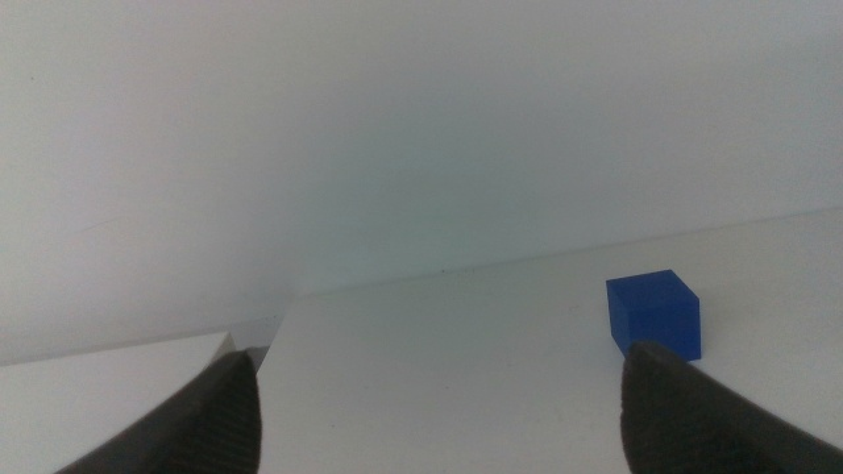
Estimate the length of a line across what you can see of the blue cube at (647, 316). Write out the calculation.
Actual size ≈ 6.6 cm
Opposite edges: (610, 319), (700, 314)
Size in the image = √((700 − 610)² + (319 − 314)²) = 90 px
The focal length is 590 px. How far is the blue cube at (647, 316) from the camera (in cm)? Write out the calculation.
Distance = focal length × actual size ÷ size in the image = 590 × 6.6 ÷ 90 = 43.3 cm
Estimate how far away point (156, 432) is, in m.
0.09
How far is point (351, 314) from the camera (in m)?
0.62
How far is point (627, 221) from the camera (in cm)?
63.9
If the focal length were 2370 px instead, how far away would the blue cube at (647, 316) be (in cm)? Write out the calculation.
Distance = focal length × actual size ÷ size in the image = 2370 × 6.6 ÷ 90 = 173.8 cm
